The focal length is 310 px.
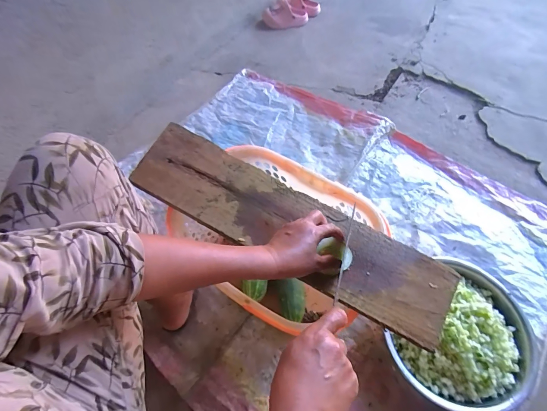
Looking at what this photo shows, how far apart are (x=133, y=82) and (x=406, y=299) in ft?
3.309

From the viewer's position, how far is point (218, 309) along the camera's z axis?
725 millimetres

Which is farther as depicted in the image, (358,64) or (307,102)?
(358,64)

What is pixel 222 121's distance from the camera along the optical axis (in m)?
1.061

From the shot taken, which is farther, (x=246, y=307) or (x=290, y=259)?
(x=246, y=307)

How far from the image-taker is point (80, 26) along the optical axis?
79.7 cm

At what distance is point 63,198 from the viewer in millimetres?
340

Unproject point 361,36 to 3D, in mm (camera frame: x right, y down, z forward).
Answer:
(367, -705, 1300)

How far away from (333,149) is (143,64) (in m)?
0.678

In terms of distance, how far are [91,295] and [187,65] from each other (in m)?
1.050

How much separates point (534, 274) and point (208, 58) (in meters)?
1.266

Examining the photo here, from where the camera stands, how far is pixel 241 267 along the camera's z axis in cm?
40.2

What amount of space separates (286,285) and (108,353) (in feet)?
1.302

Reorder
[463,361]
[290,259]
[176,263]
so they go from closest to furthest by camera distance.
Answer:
[176,263] → [290,259] → [463,361]

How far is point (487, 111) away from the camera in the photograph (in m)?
1.068

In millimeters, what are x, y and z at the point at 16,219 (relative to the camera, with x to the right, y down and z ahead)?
(-270, 14, 327)

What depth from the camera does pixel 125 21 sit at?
0.886 meters

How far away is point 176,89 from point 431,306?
3.505 feet

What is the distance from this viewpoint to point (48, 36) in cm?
74.2

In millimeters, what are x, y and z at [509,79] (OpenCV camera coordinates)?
(885, -473, 1165)

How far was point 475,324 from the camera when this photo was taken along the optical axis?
61.4 cm

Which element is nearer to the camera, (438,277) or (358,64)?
(438,277)

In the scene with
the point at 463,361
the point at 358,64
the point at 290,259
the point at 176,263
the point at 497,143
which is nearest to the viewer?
the point at 176,263
